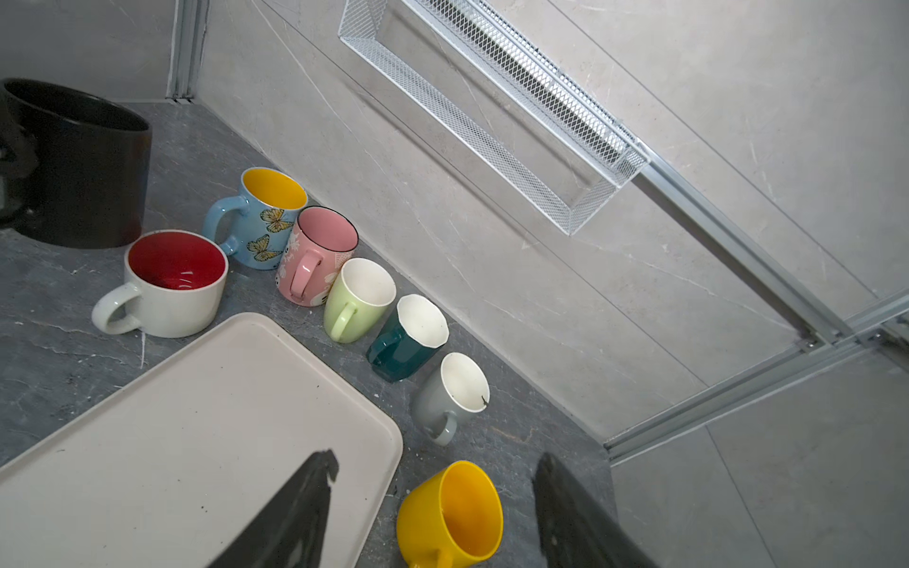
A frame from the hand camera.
TCP to the handle @ (124, 292) along tool axis (inches) = 7.8
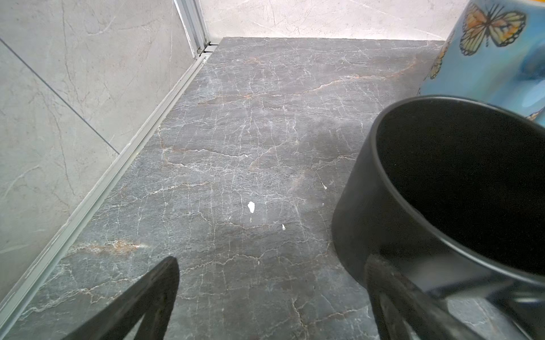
TCP to the black mug @ (451, 153) along tool axis (inches) = 1.7
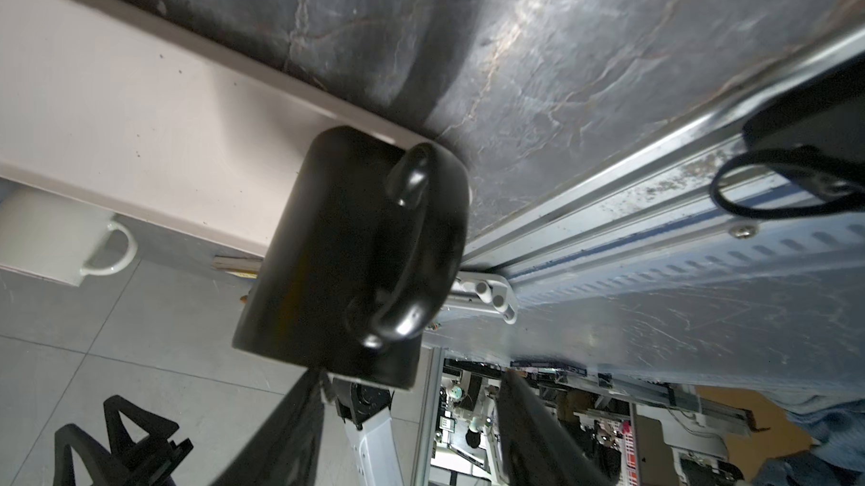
TCP to the handle @ (89, 270) along tool axis (inches) = 7.8
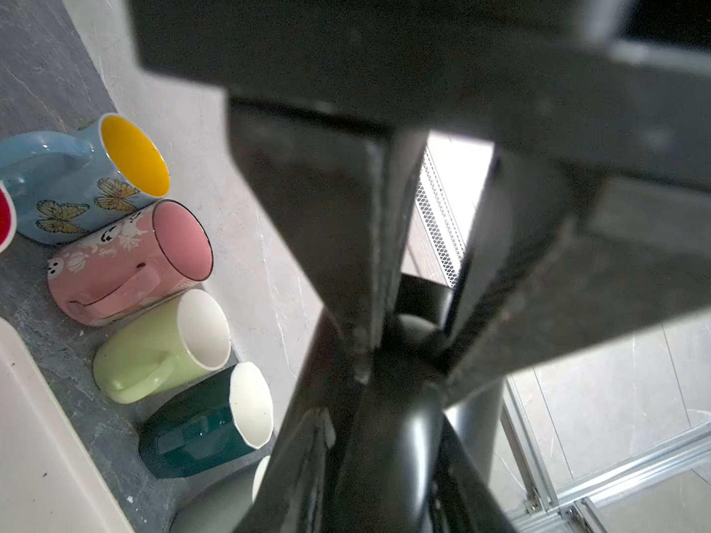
TCP to the handle @ (20, 160) along tool axis (inches) = 7.2
